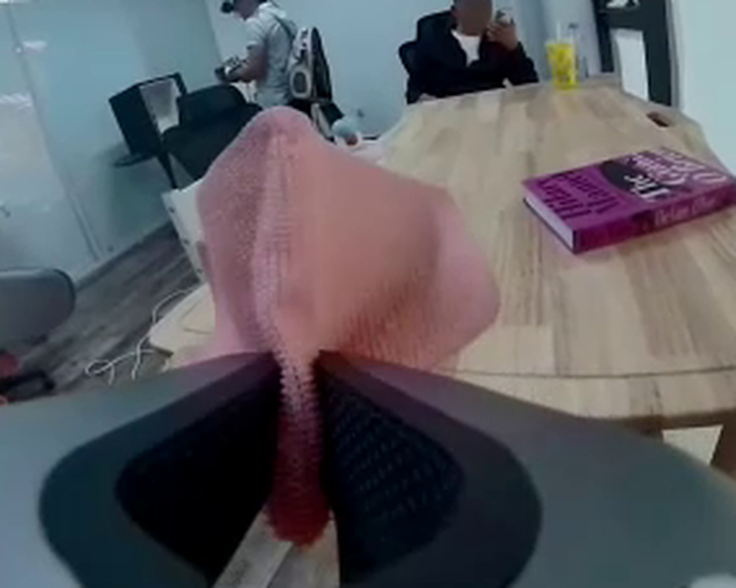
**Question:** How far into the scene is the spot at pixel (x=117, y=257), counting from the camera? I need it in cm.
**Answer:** About 274.6 cm

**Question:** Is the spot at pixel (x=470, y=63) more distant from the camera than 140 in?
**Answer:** Nope

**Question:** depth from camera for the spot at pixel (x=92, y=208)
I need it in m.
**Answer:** About 2.495 m

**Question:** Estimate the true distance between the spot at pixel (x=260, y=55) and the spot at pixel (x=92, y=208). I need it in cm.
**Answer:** About 180.5 cm

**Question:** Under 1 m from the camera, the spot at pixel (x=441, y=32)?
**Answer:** Nope

